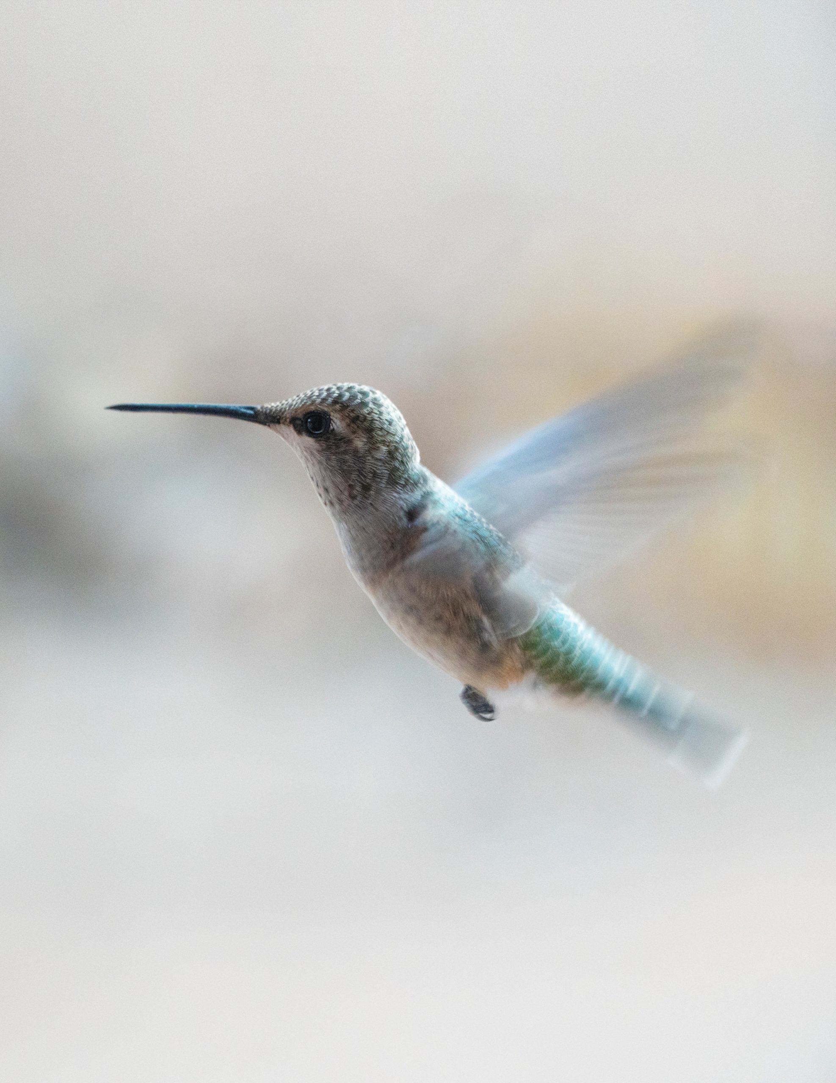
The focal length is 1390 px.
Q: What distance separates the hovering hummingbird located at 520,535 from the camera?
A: The camera is 0.179m from the hovering hummingbird located at 520,535.
